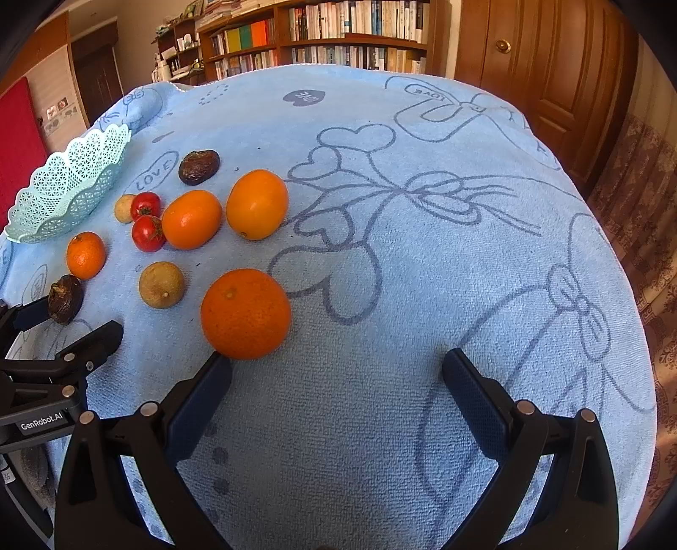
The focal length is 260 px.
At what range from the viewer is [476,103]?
31.1cm

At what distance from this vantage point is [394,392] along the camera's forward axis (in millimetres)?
102

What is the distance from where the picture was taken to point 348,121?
24.5cm

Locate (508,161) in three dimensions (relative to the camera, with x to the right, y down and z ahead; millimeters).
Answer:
(182, -125, 211)

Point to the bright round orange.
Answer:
[246, 313]

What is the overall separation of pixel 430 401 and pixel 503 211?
155 mm

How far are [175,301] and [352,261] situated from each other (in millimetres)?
101

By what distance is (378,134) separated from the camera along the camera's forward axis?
22.7 centimetres

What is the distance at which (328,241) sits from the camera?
0.497 feet

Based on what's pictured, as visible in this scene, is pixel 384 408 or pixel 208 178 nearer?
pixel 384 408

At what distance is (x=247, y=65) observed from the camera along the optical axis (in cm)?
119.8

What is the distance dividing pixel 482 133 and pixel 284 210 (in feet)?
0.853

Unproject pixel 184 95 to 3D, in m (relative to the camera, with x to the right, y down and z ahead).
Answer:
(-0.324, -0.392, 0.380)

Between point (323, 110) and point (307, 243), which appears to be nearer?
point (307, 243)

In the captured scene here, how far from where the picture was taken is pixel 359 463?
0.085 metres

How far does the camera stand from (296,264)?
5.60 inches

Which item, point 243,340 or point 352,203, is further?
point 352,203

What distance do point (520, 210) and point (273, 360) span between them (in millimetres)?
209
